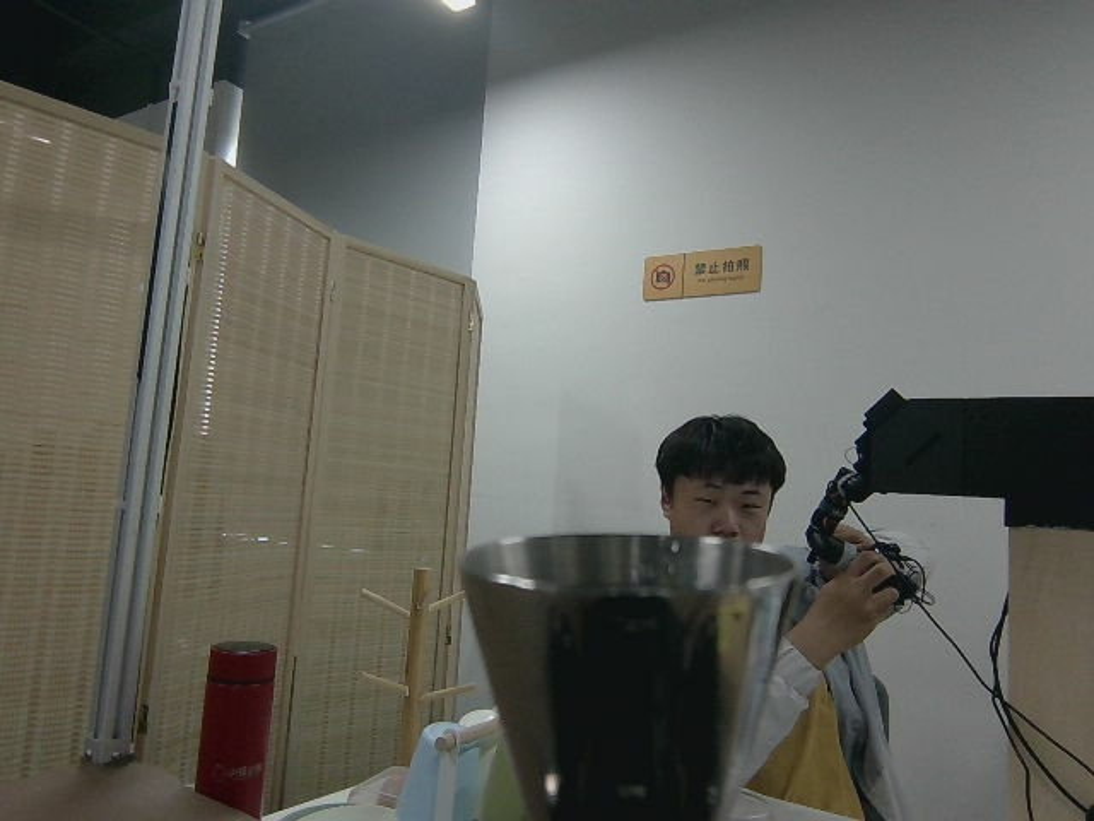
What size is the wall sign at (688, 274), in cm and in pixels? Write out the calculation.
Actual size ≈ 38.1 cm
Edges: (645, 279), (760, 268)
Apparent size = √((760 − 645)² + (279 − 268)²) = 116 px
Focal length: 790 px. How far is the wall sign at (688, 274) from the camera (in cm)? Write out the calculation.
Distance from the camera = focal length × actual size ÷ apparent size = 790 × 38.1 ÷ 116 = 259.5 cm
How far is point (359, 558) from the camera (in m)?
1.767
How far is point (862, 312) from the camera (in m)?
2.287
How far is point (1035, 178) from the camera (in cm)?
210.8
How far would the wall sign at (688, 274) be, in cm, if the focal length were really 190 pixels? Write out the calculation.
Distance from the camera = focal length × actual size ÷ apparent size = 190 × 38.1 ÷ 116 = 62.4 cm
